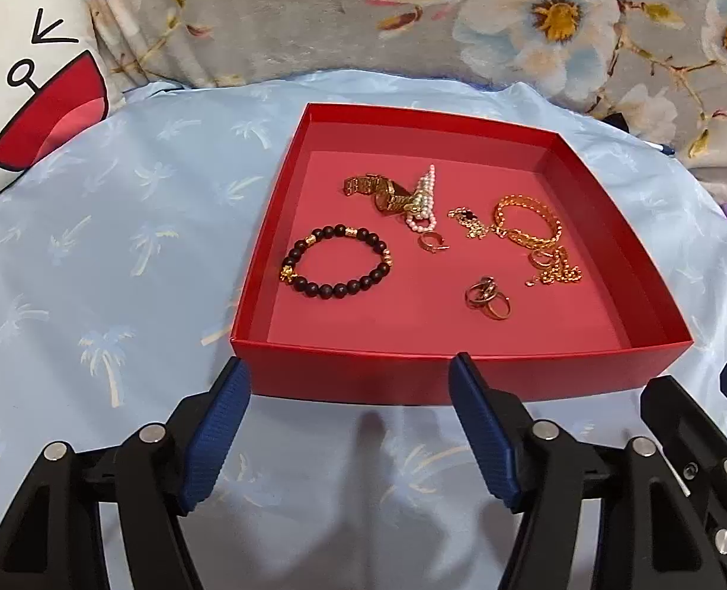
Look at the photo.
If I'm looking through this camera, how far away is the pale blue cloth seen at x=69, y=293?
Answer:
19 cm
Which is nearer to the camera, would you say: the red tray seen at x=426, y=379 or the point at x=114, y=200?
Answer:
The red tray seen at x=426, y=379
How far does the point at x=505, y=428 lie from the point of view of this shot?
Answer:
8 cm
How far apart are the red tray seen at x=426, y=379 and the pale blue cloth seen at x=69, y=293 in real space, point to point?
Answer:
23 cm
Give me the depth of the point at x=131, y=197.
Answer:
25 cm
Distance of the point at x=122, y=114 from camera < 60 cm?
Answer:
Yes
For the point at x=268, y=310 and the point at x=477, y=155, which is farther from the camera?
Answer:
The point at x=477, y=155
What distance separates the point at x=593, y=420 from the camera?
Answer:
17 cm
